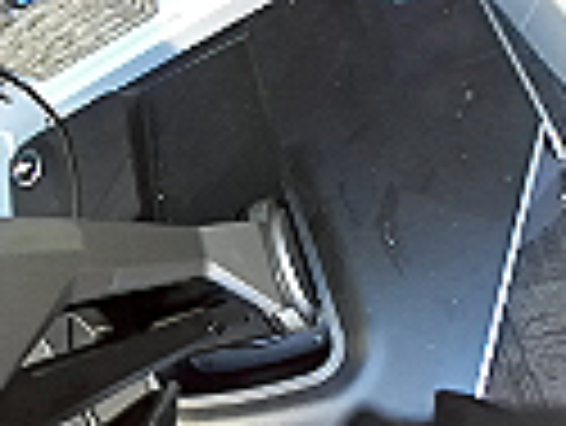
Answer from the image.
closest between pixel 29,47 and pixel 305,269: Pixel 305,269.
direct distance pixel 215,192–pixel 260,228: 17.0 cm.
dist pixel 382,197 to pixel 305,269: 10.7 cm.
